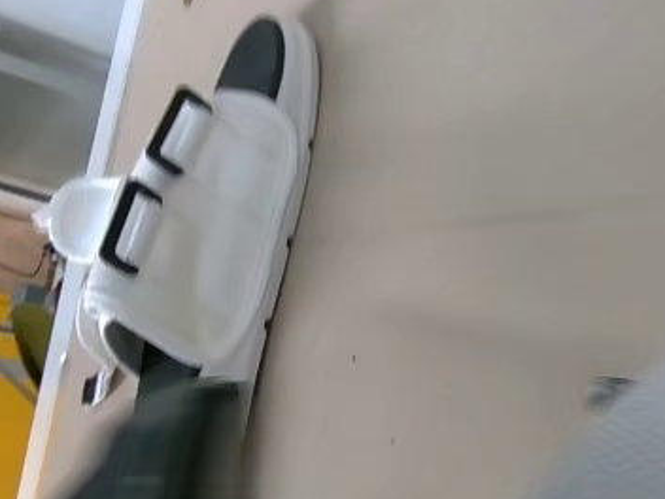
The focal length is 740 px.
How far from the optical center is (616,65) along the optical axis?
16.8cm

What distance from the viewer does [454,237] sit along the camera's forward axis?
0.20 metres

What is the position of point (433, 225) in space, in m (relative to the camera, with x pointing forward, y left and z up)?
(0.215, -0.029, 0.006)

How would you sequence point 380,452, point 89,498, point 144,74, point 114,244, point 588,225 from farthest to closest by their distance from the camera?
point 144,74, point 114,244, point 380,452, point 588,225, point 89,498

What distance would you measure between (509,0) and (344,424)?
0.13 metres

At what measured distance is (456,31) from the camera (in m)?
0.23

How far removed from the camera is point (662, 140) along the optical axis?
15.0 centimetres

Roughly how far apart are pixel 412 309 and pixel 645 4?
9.5 centimetres

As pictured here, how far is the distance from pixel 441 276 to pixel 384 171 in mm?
56

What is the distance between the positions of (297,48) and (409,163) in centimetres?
9.8

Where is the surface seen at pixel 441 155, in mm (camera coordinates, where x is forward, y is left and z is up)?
(221, -31, 27)

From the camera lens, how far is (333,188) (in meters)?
0.28

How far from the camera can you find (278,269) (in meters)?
0.29

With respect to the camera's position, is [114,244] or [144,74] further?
[144,74]

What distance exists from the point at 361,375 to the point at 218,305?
3.12 inches

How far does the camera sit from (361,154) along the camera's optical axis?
264mm

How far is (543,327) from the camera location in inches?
6.49

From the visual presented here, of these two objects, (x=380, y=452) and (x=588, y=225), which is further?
(x=380, y=452)

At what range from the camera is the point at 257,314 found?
0.29m

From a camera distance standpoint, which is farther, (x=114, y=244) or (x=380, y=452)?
(x=114, y=244)

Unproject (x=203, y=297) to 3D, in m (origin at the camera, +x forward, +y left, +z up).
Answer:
(0.279, 0.049, -0.019)

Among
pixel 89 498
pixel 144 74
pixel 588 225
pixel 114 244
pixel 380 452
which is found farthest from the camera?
pixel 144 74

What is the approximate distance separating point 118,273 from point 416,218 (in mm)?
110
